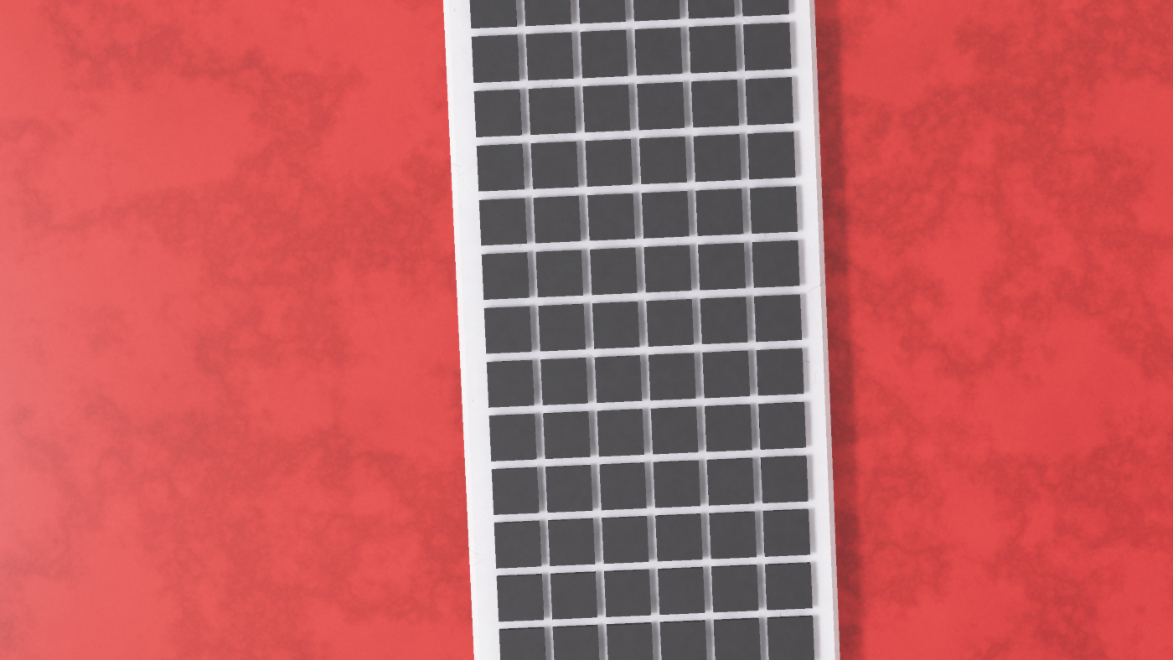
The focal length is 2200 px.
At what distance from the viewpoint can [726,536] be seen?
775 millimetres

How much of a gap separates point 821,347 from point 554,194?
0.355 feet

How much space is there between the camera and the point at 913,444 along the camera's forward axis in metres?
0.790

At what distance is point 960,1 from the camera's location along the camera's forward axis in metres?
0.782

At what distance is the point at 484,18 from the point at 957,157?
17.5cm

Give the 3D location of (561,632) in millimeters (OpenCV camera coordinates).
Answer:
(-9, 107, 777)

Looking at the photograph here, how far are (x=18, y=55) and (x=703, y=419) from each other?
0.276 meters

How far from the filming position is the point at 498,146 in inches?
30.24

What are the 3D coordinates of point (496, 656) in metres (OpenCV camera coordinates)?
(-0.032, 0.116, 0.780)

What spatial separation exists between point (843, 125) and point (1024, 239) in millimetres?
77

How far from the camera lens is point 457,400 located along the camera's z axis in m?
0.790

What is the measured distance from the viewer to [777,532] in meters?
0.775

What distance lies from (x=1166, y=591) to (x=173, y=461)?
361 millimetres

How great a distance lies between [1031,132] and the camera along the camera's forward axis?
78.4 cm

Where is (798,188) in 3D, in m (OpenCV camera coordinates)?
(0.075, -0.050, 0.772)

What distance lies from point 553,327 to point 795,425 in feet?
0.301

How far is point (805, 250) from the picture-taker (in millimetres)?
773

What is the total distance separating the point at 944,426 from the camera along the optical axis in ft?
2.591
